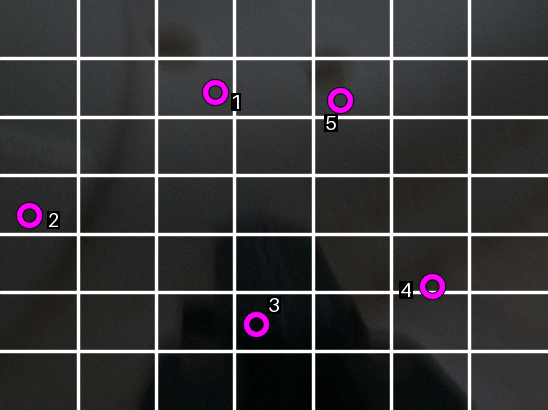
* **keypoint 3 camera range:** 0.077 m.
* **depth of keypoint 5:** 0.115 m.
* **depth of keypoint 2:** 0.075 m.
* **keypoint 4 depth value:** 0.143 m.
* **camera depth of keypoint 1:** 0.090 m.
